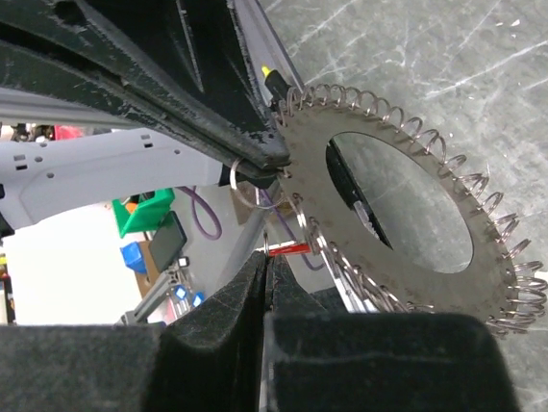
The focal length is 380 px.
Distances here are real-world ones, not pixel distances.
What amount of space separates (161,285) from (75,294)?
1876 mm

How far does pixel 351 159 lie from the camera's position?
1.480 feet

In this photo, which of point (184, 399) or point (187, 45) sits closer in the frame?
point (184, 399)

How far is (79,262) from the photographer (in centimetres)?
249.2

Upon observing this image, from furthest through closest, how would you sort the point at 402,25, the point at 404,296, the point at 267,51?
1. the point at 267,51
2. the point at 402,25
3. the point at 404,296

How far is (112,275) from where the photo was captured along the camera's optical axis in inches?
100.92

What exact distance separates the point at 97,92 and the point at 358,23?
377 mm

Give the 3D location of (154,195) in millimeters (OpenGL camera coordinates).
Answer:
(-251, 21, -800)

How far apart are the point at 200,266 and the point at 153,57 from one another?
65.5 cm

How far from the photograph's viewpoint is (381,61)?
0.412 m

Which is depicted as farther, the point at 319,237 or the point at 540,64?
the point at 540,64

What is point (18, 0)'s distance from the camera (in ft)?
0.367

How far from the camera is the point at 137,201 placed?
0.825m

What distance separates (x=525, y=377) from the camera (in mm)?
318

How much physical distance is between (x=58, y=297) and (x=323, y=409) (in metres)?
2.714

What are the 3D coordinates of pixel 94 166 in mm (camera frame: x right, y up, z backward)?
(-158, 35, -337)

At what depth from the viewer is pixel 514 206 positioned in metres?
0.318

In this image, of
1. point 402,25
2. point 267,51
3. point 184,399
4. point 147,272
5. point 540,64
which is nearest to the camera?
point 184,399

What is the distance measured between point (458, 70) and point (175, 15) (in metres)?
0.298

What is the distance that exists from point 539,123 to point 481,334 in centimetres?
34.2

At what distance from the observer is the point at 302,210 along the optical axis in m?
0.158

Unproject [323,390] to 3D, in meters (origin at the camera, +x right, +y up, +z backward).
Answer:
(0.004, -0.016, -0.032)

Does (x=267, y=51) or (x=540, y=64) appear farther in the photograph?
(x=267, y=51)
